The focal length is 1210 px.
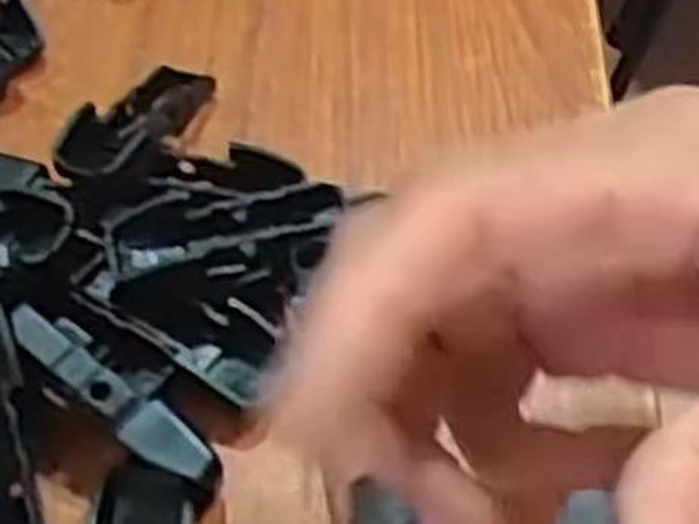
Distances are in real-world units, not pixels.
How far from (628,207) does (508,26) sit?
0.517ft

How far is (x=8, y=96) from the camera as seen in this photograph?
1.008 ft

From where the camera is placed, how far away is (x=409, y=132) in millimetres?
295

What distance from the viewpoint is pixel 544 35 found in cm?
31.3

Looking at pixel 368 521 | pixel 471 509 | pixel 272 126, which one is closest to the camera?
pixel 368 521

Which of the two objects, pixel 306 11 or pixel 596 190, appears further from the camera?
pixel 306 11

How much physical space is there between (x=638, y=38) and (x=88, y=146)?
802mm

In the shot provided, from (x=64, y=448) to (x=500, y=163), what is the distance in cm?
12.1

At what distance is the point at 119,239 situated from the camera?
0.26 meters

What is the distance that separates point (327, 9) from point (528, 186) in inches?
6.66

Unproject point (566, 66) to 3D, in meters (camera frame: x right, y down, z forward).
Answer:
(0.056, -0.050, 0.305)

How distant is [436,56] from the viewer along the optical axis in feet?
1.01

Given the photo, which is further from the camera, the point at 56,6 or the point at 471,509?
the point at 56,6

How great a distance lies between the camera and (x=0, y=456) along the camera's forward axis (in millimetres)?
229

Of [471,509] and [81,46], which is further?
[81,46]

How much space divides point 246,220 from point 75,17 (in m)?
0.10

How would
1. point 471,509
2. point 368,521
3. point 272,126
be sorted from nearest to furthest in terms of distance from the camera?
1. point 368,521
2. point 471,509
3. point 272,126

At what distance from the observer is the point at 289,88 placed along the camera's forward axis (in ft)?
1.01

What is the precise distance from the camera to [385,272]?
16.2cm

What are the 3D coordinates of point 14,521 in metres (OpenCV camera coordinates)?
(-0.061, 0.047, 0.229)

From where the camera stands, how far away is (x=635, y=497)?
0.16 meters

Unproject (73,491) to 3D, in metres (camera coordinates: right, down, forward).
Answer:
(-0.053, 0.044, 0.242)

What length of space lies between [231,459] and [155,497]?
0.66 inches
